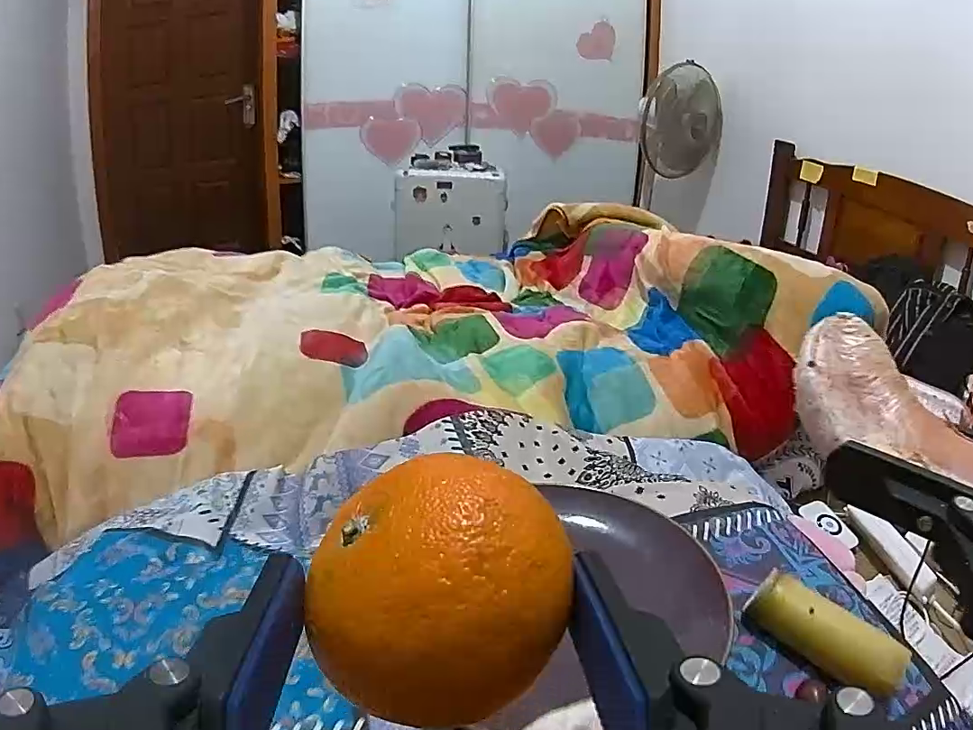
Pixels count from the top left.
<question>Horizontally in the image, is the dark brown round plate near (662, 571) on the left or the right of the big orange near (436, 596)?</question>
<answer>right</answer>
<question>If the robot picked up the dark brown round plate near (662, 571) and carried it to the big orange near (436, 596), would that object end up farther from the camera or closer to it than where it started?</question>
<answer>closer</answer>
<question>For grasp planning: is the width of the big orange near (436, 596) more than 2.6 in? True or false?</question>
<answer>False.</answer>
